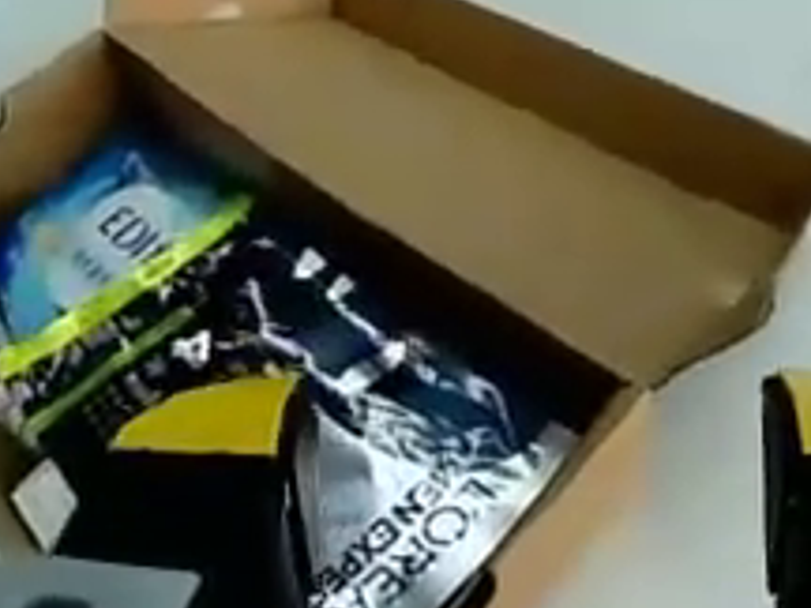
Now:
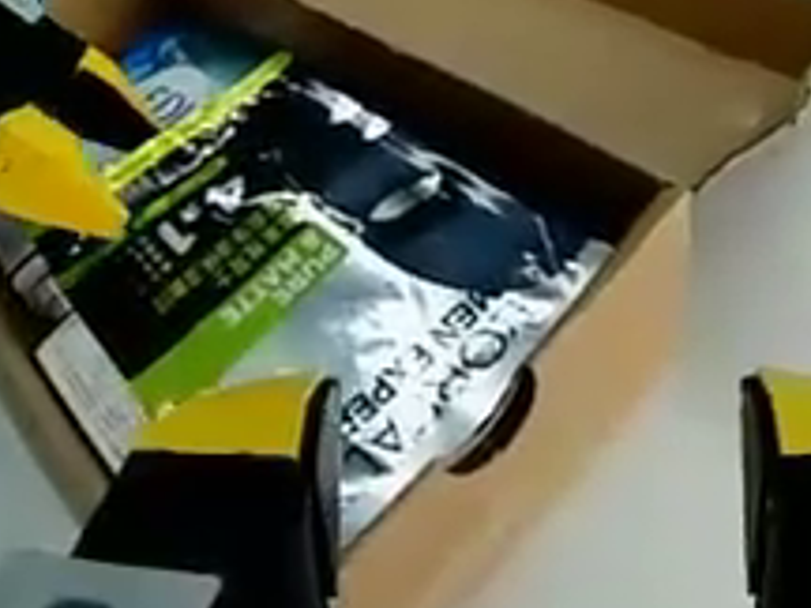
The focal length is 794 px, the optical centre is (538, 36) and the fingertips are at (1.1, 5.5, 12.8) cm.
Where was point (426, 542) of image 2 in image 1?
out of view
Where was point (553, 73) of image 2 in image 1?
[522, 224]
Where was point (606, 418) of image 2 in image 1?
[571, 574]
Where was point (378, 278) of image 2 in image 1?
[344, 448]
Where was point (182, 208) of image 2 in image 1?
[148, 359]
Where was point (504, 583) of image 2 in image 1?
out of view
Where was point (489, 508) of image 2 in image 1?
out of view
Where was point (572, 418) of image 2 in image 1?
[535, 591]
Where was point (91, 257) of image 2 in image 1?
[61, 401]
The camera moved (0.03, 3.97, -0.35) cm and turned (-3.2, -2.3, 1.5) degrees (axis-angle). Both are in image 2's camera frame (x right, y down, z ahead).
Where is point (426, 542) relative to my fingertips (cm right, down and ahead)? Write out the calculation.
Match in image 1: out of view, so can't triangulate
Estimated depth ≈ 14.5 cm
Right of the camera ≈ -2.4 cm
Down from the camera ≈ 11.0 cm
From the fingertips = (right, down, depth) - fingertips = (-2.4, 11.0, 14.5) - (1.1, 5.5, 12.8) = (-3.5, 5.5, 1.7) cm
Between the fingers? no
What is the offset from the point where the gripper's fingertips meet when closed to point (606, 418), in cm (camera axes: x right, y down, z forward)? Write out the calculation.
Match in image 1: (571, 574)
Lens distortion: too large to triangulate
Estimated depth ≈ 21.3 cm
Right of the camera ≈ 2.0 cm
Down from the camera ≈ 11.2 cm
From the fingertips = (right, down, depth) - fingertips = (2.0, 11.2, 21.3) - (1.1, 5.5, 12.8) = (0.9, 5.7, 8.5) cm
Between the fingers? no
